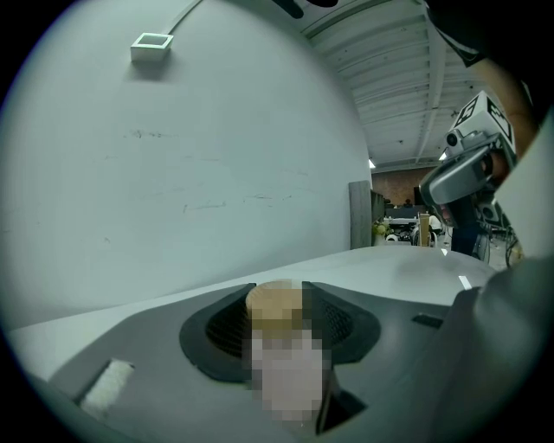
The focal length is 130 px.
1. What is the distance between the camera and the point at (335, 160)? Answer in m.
Approximately 0.624 meters.
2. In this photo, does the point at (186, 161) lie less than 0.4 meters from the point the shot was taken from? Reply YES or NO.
YES.
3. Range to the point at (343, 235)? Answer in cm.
Approximately 69.8 centimeters.
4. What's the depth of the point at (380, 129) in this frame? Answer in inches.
Approximately 78.6 inches.
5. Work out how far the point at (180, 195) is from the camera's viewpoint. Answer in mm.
Approximately 202 millimeters.
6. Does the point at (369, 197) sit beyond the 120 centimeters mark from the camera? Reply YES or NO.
NO.
